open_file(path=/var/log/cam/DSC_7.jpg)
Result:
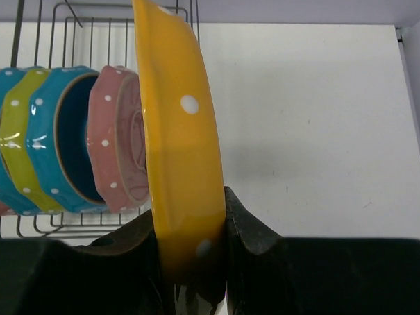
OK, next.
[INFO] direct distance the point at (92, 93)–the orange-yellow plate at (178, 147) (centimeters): 24
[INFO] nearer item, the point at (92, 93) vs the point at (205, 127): point at (205, 127)
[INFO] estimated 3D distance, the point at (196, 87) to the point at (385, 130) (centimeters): 55
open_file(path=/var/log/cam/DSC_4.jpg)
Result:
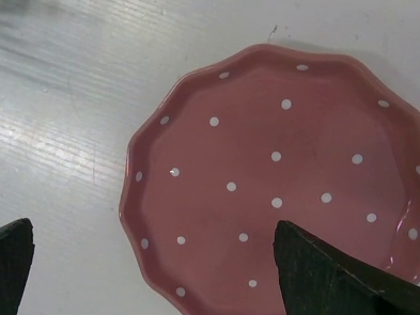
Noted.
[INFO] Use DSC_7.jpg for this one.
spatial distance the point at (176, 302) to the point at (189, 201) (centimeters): 3
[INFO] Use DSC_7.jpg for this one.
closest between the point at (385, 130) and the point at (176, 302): point at (176, 302)
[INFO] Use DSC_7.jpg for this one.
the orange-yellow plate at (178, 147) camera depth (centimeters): 8
